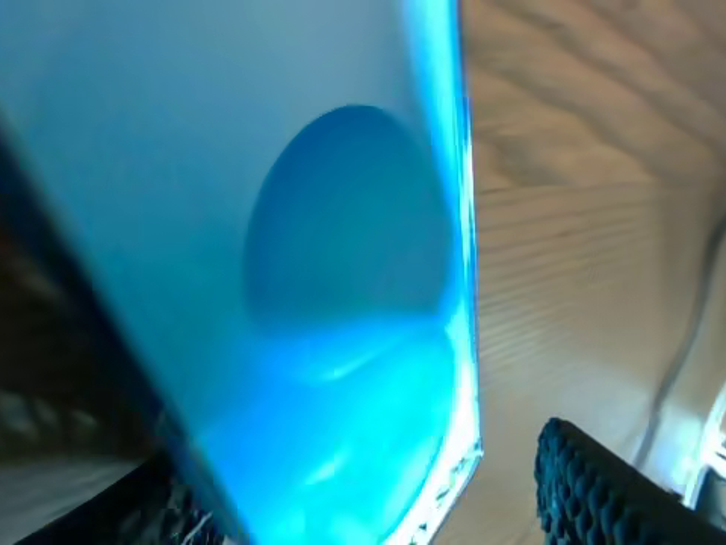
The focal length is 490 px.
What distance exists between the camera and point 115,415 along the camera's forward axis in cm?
8.1

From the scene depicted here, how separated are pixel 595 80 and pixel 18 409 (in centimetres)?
15.1

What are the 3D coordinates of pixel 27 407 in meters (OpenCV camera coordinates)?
(-0.048, 0.019, 0.072)

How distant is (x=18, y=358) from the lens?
0.226 feet

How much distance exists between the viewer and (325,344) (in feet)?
0.296

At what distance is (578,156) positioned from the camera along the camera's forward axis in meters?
0.145

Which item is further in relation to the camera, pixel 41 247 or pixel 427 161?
pixel 427 161

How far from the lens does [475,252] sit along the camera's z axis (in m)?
0.128

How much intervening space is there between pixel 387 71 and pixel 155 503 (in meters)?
0.076

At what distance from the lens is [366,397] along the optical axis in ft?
0.329

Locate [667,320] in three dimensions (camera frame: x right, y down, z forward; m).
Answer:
(0.177, 0.028, 0.274)

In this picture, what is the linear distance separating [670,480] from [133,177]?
1.949ft

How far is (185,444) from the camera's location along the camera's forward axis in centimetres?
8.1

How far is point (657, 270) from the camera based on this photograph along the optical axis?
23.1 centimetres

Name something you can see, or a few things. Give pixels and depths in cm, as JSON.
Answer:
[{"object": "phone", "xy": [339, 273], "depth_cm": 8.9}]

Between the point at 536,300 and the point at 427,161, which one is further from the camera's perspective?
the point at 536,300

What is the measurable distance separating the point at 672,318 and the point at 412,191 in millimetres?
256
